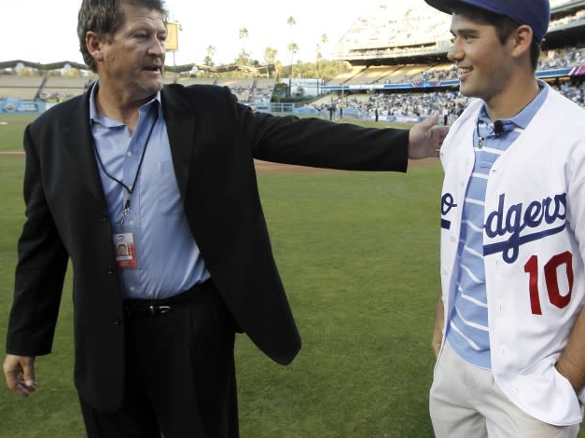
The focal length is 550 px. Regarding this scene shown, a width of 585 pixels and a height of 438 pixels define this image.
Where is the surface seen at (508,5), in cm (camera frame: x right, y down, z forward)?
(73, -72, 181)

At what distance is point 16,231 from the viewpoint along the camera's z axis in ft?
29.4

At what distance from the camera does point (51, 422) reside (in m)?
3.79

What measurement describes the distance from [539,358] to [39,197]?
2.00 metres

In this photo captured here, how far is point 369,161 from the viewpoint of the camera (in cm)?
228

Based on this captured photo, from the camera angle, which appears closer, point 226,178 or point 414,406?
point 226,178

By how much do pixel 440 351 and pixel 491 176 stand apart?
0.79 meters

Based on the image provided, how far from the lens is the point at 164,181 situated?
2.15m

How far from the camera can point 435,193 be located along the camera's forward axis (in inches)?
501

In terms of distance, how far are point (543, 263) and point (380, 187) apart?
1174 centimetres

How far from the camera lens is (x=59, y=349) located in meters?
4.89

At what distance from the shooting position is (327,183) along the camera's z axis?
14.4m

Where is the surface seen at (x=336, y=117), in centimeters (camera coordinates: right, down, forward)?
(394, -908, 4908)

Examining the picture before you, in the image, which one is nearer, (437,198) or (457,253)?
(457,253)

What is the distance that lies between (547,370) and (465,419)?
1.54 feet

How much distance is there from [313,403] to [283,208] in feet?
23.3

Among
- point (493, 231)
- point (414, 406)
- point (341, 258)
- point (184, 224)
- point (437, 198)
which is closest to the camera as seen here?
point (493, 231)

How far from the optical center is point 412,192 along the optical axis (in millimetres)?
12815

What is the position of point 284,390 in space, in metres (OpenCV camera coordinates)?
(-0.06, 1.27, 4.13)

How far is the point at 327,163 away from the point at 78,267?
1080 mm

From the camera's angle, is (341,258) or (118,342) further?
(341,258)

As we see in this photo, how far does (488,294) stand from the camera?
6.16 ft

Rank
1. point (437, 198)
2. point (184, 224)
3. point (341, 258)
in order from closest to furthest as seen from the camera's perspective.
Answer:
point (184, 224) → point (341, 258) → point (437, 198)
